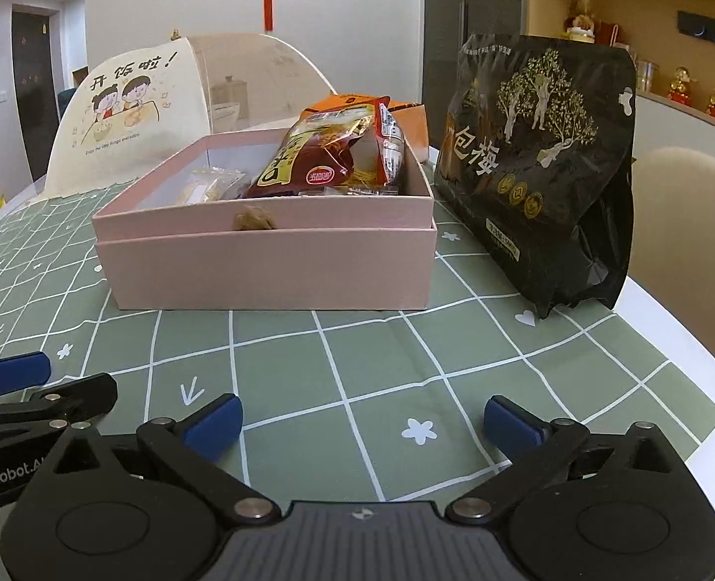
[request] Which has the lower depth value, the red snack bag or pixel (503, 542)? Answer missing if you can't see it.
[reply] Pixel (503, 542)
[request] does pixel (468, 80) sit further than 70 centimetres away from the lens
Write 1 for yes and 0 for no.
[reply] 0
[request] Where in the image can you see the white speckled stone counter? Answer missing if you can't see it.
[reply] missing
[request] Find which of pixel (474, 468) and pixel (441, 343) lies farther from the camera.
[reply] Pixel (441, 343)
[request] Give the pixel coordinates of the large black plum bag. Answer missing if you can't see it.
[reply] (541, 170)
